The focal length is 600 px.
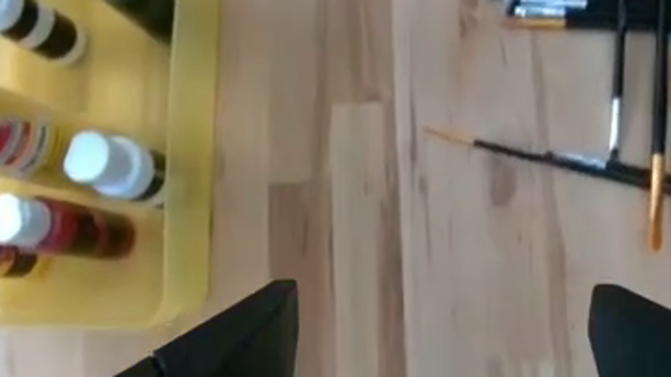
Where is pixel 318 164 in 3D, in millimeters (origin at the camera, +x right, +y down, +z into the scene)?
(-10, -15, 400)

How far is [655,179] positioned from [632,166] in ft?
0.053

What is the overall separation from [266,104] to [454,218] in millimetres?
149

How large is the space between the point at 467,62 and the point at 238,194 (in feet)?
0.570

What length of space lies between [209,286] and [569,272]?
0.231 meters

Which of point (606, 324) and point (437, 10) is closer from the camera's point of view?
point (606, 324)

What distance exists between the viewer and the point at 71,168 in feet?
1.080

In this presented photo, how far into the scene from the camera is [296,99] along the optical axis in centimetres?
41.3

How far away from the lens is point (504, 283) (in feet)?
1.167

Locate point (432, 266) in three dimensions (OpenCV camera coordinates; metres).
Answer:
(0.060, 0.049, 0.369)

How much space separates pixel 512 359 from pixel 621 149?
0.143 meters

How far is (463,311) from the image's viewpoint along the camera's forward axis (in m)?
0.359

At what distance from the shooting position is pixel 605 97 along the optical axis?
0.359 metres

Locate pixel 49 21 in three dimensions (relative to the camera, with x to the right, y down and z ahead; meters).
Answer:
(-0.189, -0.110, 0.422)

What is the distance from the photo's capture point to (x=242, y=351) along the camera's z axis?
78mm

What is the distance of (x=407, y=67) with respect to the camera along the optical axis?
396mm

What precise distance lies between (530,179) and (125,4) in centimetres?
27.1

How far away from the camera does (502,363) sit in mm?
347

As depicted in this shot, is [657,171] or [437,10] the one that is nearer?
[657,171]

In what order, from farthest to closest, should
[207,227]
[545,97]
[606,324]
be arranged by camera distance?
[207,227] > [545,97] > [606,324]

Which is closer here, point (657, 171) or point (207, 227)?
point (657, 171)

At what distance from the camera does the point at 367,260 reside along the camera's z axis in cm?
38.0

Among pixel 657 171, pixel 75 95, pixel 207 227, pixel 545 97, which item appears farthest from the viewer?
pixel 75 95
